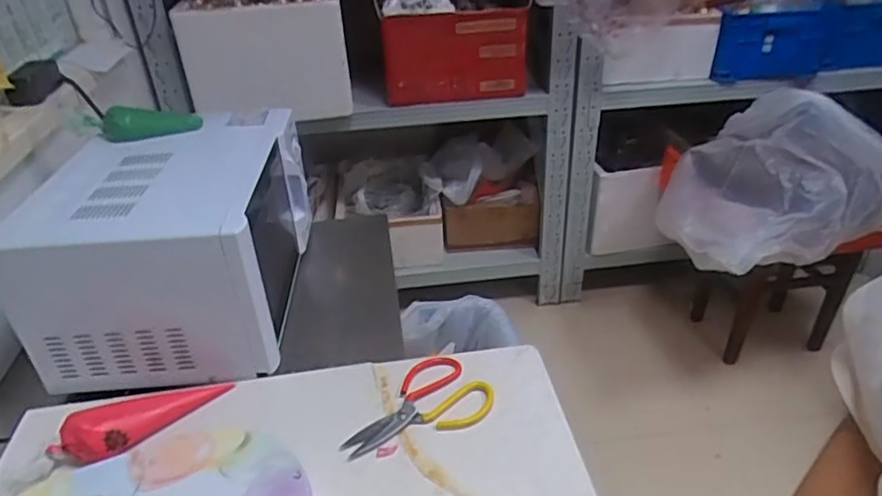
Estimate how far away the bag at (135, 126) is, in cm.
98.4
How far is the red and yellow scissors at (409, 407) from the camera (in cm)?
82.2
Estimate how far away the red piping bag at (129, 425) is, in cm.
79.7
